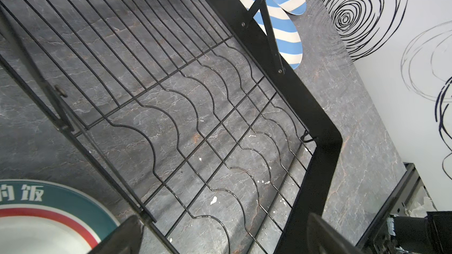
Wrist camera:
[request] what's the in-plane offset to the plate located at 39,224 from the tool tip's line
Tell me briefly.
[reply] Slide 15.9 centimetres left and 5.5 centimetres down.
[request] In image terms, is the black grid wall basket located at 204,132 left of the end effector?
[reply] yes
[request] How much farther forward along the approach axis is the plate located at 39,224 than the fingertips? Tell me briefly.
[reply] Approx. 3.6 centimetres.
[request] How far is the black grid wall basket located at 204,132 in front of your fingers, counting only the gripper's forward direction? Tell me briefly.
[reply] About 15.8 centimetres, forward only.
